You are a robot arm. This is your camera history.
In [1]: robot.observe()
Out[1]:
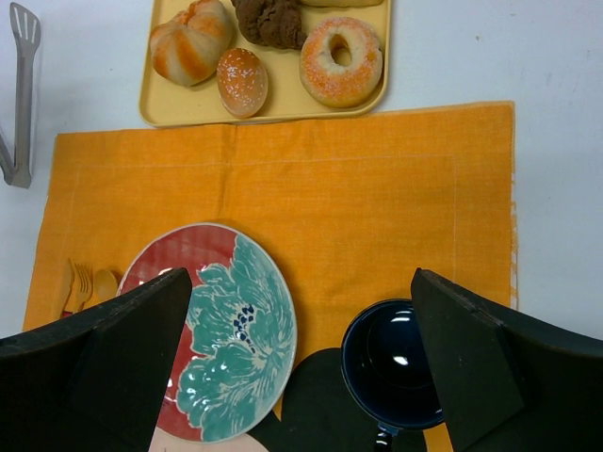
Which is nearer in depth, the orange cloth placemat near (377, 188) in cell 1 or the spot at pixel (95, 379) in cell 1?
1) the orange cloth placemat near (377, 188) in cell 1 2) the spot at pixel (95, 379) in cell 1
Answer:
2
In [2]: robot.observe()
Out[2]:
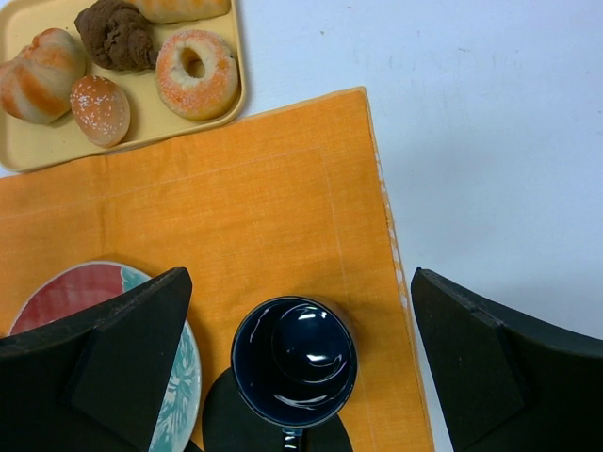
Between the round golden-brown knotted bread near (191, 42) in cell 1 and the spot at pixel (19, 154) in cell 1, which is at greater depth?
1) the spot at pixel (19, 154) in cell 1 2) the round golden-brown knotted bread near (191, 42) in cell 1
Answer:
1
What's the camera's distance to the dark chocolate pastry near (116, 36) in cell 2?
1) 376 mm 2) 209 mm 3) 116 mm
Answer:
1
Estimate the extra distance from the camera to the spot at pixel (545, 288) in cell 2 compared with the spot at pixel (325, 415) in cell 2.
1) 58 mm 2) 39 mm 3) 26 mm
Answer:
1
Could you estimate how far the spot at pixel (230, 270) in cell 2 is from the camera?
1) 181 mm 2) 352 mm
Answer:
2
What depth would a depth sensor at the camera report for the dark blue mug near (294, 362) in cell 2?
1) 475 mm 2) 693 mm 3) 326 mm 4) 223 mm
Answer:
3
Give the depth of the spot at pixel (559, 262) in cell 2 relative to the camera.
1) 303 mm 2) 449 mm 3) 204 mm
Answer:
1
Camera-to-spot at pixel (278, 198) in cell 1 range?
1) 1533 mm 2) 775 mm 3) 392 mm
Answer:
3
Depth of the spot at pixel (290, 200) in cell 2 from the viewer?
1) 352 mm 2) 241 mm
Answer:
1
